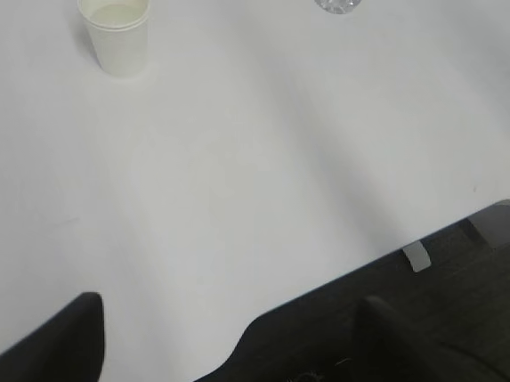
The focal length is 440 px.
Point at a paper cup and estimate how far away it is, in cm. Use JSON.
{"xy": [117, 36], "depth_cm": 40.6}
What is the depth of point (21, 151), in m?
0.427
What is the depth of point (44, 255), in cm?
38.7
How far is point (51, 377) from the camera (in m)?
0.084
